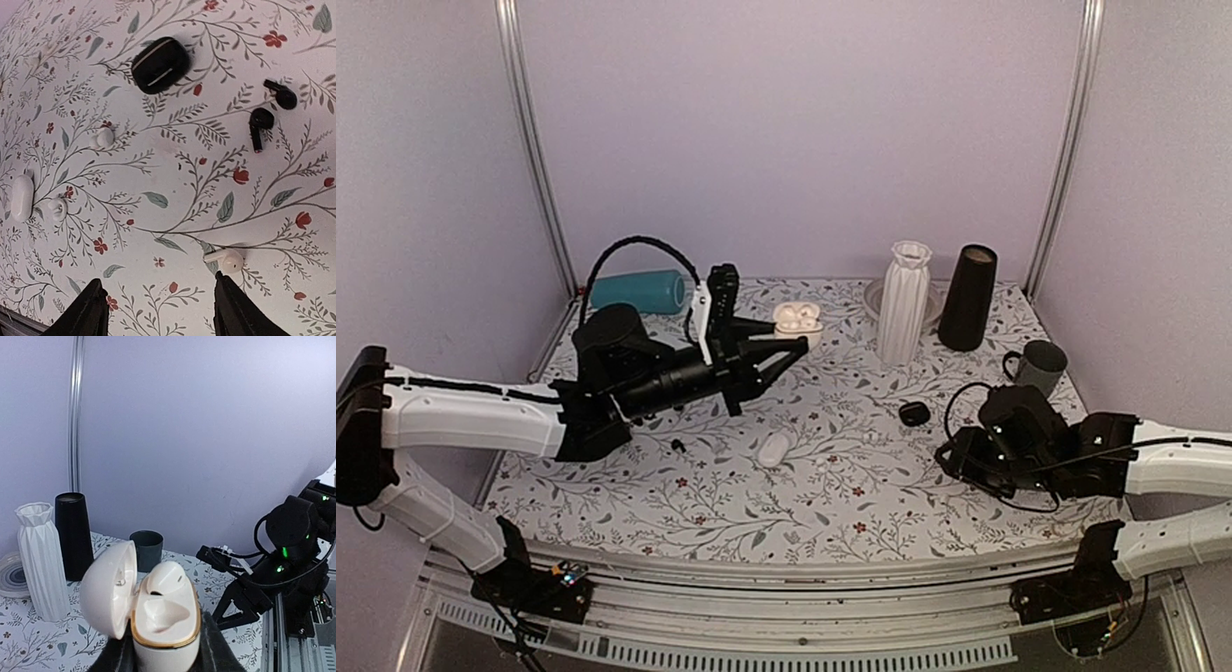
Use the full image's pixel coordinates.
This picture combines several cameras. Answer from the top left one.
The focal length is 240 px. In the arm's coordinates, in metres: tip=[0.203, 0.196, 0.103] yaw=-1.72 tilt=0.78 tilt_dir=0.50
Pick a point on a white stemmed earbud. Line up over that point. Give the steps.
White stemmed earbud: at (226, 260)
Where the gripper would land: (217, 252)
Error right in the picture: about 0.008 m
Error up in the picture: about -0.005 m
Picture right, in the arm's axes = (cos(yaw), sin(yaw)) = (cos(-1.72), sin(-1.72)) = (-0.149, -0.989)
Picture up, in the arm's axes = (-sin(yaw), cos(yaw)) = (0.989, -0.149)
Move = error right * picture right + error up * picture up = 0.008 * (-0.149, -0.989) + (-0.005) * (0.989, -0.149) = (-0.006, -0.007) m
Target = tip + move = (0.203, 0.196) + (-0.006, -0.007) = (0.197, 0.189) m
Distance to move = sqrt((-0.006)^2 + (-0.007)^2) = 0.009 m
Lined up to begin with (within 0.02 m)? 0.009 < 0.02, so yes
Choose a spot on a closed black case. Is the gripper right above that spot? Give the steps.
Closed black case: at (159, 64)
Where the gripper would land: (217, 252)
Error right in the picture: about -0.032 m
Error up in the picture: about 0.149 m
Picture right, in the arm's axes = (cos(yaw), sin(yaw)) = (cos(-1.72), sin(-1.72)) = (-0.149, -0.989)
Picture up, in the arm's axes = (-sin(yaw), cos(yaw)) = (0.989, -0.149)
Move = error right * picture right + error up * picture up = -0.032 * (-0.149, -0.989) + 0.149 * (0.989, -0.149) = (0.152, 0.009) m
Target = tip + move = (0.203, 0.196) + (0.152, 0.009) = (0.355, 0.205) m
Distance to move = sqrt(0.152^2 + 0.009^2) = 0.152 m
Lined up (within 0.02 m)? 0.152 >= 0.02, so no
